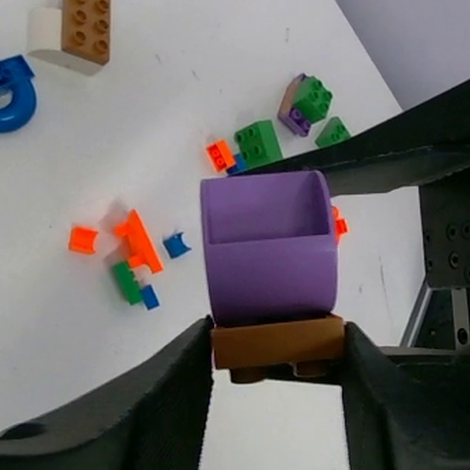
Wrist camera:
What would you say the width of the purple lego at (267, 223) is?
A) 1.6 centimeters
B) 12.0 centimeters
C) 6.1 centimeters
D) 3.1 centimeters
D)
